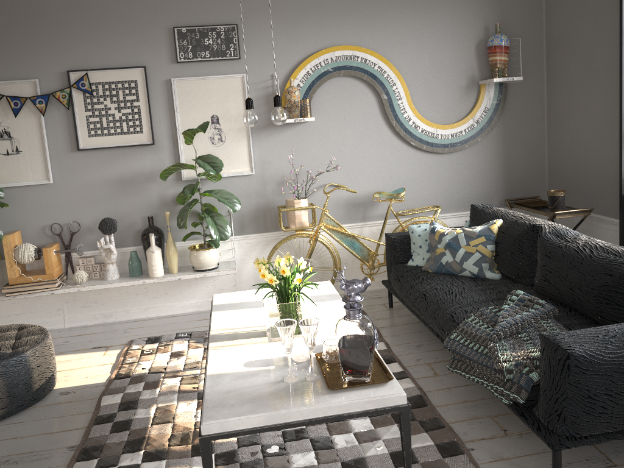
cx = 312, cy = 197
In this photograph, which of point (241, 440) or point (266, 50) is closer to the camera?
point (241, 440)

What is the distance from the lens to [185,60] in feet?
13.8

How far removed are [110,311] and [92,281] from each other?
0.37 meters

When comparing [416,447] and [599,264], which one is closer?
[416,447]

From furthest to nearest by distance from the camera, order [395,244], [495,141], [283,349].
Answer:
[495,141]
[395,244]
[283,349]

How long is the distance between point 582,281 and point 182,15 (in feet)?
10.9

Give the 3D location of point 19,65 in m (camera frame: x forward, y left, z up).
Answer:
(4.05, 2.19, 0.99)

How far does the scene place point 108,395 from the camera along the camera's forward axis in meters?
3.06

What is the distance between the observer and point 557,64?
4.51 meters

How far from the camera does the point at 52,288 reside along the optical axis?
3985 mm

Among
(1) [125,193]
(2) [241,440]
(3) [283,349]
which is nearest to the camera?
(3) [283,349]

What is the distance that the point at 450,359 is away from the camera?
9.11 feet

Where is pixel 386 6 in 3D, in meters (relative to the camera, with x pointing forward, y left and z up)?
(4.41, -0.61, 1.56)

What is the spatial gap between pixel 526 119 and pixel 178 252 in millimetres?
3195

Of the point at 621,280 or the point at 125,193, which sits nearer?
the point at 621,280

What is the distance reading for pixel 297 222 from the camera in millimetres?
4260

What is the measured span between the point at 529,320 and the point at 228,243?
2.59m

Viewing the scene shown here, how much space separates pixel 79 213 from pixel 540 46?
4.09 meters

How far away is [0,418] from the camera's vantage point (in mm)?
2885

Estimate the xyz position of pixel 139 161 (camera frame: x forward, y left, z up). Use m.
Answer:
(4.27, 1.37, 0.28)

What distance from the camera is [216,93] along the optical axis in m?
4.27

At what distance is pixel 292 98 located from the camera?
4.23 meters

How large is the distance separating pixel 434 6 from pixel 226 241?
2.60m
